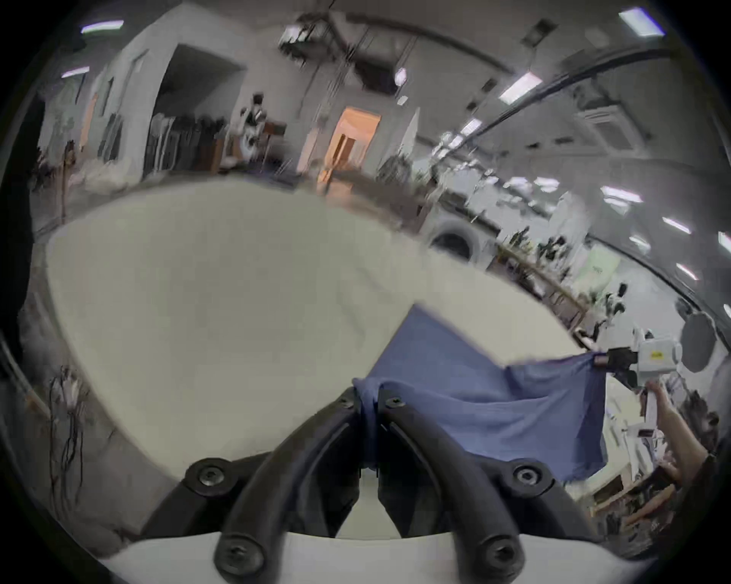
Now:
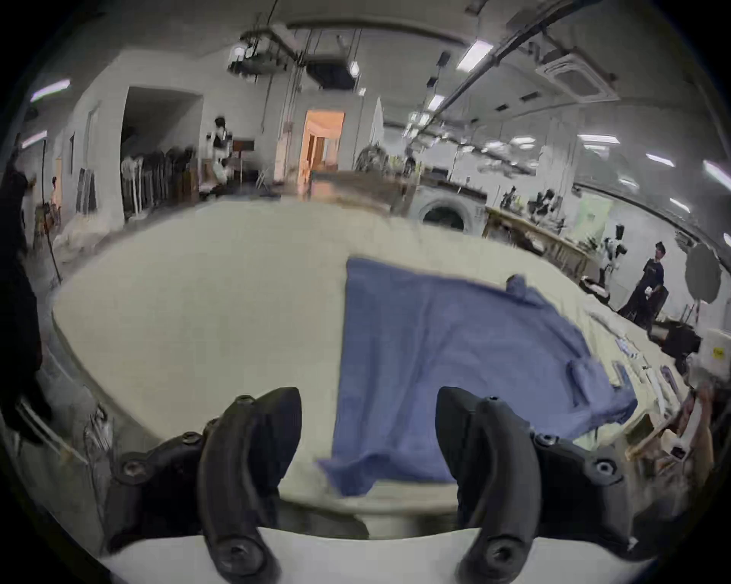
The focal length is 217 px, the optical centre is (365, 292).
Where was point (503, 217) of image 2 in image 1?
[510, 255]
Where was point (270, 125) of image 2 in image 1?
[306, 114]
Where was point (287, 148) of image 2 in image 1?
[316, 141]
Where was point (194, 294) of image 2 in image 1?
[187, 269]
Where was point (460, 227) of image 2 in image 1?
[466, 257]
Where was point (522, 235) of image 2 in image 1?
[525, 276]
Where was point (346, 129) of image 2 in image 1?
[378, 135]
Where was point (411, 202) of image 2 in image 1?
[424, 222]
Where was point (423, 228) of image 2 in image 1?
[430, 253]
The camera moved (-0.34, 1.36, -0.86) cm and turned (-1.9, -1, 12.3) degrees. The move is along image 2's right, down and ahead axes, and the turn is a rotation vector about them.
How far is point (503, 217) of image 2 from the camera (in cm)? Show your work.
Match in image 1: (510, 255)
Lens distortion: too large to triangulate
Depth ≈ 150.7 cm
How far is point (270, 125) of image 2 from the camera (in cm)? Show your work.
Match in image 1: (306, 114)
Lens distortion: too large to triangulate
Depth ≈ 433.8 cm
